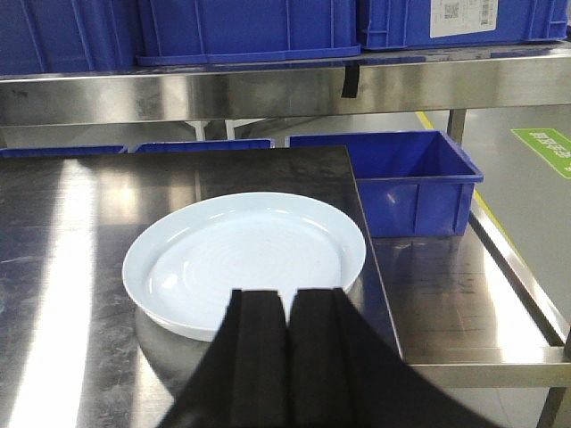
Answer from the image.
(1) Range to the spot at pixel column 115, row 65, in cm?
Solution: Approximately 62.2cm
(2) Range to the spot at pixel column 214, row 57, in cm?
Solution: Approximately 68.1cm
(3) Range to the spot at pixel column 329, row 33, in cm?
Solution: Approximately 65.5cm
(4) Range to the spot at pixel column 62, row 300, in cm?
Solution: Approximately 34.3cm
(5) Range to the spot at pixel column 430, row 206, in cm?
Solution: Approximately 111.0cm
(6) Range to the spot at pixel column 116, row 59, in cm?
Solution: Approximately 62.2cm
